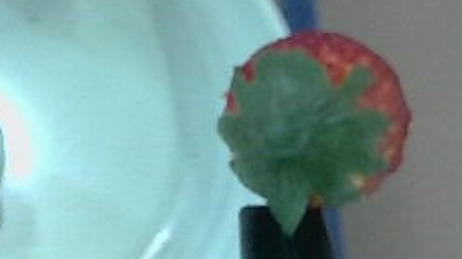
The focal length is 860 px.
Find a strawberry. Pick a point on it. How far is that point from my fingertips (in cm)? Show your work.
Where the fingertips would meet: at (285, 254), depth ~ 15.9 cm
Strawberry: at (316, 116), depth ~ 14.5 cm
Ahead = object depth - fingertip depth = 14.5 - 15.9 = -1.4 cm
Right of the fingertips ~ 0.4 cm
Down from the fingertips ~ -2.7 cm
Total distance = sqrt(ahead**2 + right**2 + down**2) = sqrt((-1.4)**2 + 0.4**2 + (-2.7)**2) = 3.1 cm
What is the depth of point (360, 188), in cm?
15.2
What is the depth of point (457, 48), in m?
0.25
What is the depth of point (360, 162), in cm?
14.9
